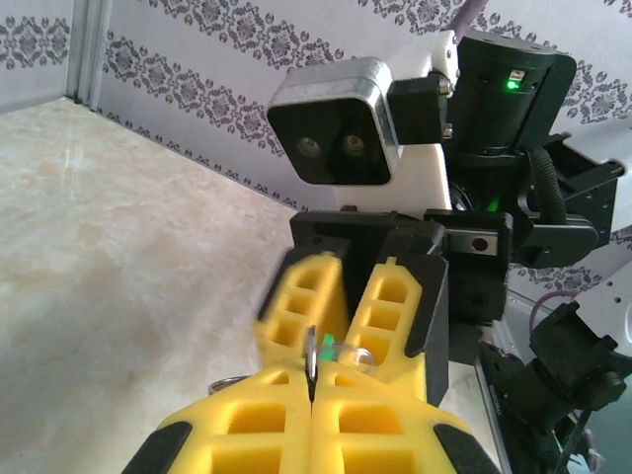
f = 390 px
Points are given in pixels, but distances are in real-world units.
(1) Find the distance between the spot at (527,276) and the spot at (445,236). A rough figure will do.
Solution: 0.67 m
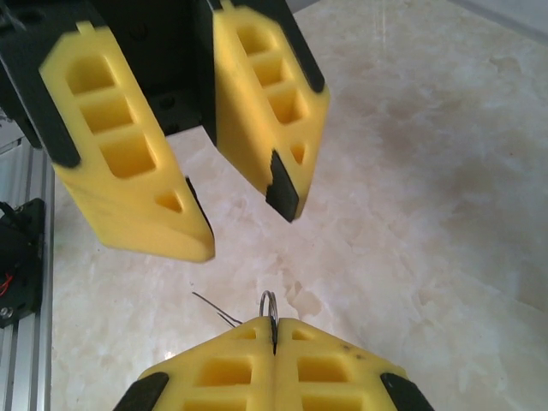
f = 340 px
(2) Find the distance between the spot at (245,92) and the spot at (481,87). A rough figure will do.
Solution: 0.43 m
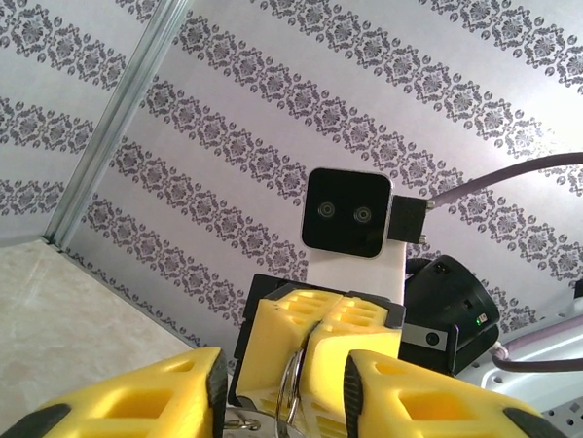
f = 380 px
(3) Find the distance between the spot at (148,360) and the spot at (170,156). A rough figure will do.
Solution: 0.38 m
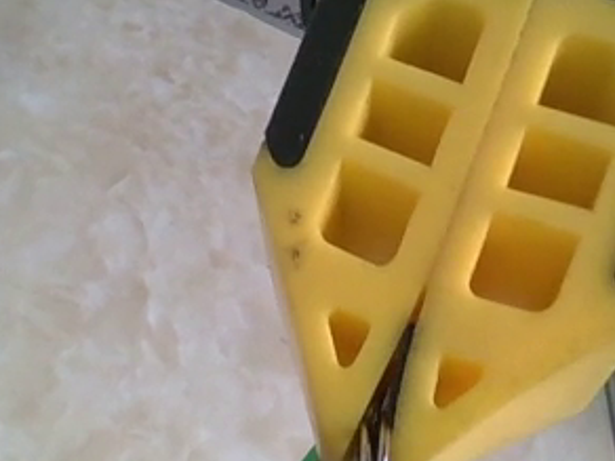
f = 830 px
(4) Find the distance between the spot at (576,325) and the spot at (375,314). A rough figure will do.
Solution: 0.02 m
